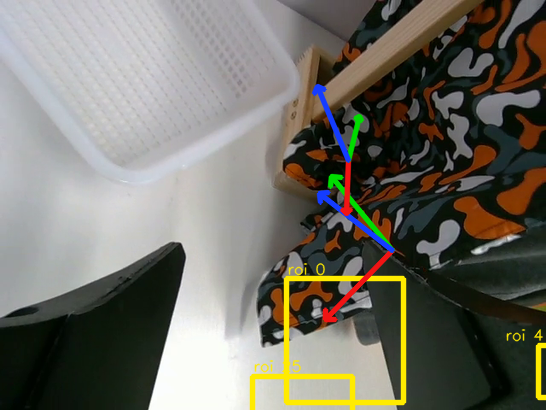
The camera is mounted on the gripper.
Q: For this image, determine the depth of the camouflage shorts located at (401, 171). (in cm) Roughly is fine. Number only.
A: 38
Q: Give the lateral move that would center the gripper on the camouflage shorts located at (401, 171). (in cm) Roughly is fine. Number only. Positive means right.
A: 15
